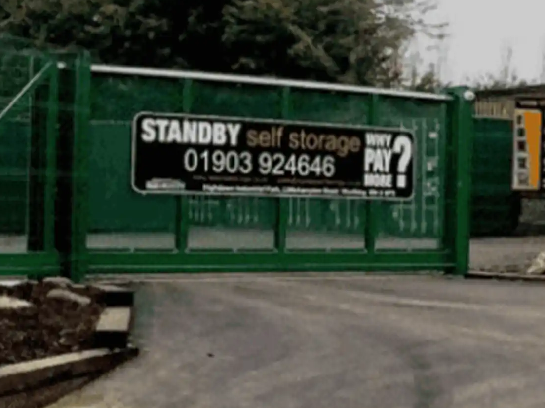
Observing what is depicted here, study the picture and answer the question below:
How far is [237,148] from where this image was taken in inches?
509

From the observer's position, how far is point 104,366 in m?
8.00

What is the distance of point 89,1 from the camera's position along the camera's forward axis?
34103 mm

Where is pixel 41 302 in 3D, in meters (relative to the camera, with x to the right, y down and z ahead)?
(-1.75, 0.75, 9.40)

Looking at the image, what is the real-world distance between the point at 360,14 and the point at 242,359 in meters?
23.8

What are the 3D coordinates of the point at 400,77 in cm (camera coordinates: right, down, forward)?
(349, -346, 3389)

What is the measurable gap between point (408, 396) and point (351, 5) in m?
24.7

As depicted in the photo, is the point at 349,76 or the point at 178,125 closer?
the point at 178,125

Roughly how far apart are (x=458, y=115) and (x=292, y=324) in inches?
225

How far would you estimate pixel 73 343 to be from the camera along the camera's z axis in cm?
825

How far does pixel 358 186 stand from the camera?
13.9 m

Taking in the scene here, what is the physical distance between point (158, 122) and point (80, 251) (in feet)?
5.12

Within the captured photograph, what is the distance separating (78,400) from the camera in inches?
291

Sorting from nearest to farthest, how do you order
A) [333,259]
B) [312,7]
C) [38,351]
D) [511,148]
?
[38,351] < [333,259] < [511,148] < [312,7]

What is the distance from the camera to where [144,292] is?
1122 centimetres

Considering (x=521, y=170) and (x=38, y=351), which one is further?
(x=521, y=170)

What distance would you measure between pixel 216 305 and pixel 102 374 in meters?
2.78

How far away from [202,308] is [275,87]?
3.62 metres

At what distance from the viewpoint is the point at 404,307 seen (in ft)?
36.0

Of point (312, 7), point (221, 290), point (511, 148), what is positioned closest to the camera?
point (221, 290)

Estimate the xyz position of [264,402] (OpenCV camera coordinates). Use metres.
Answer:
(-0.05, 1.15, 7.26)

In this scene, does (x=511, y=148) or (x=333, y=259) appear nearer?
(x=333, y=259)

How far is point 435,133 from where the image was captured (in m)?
14.7
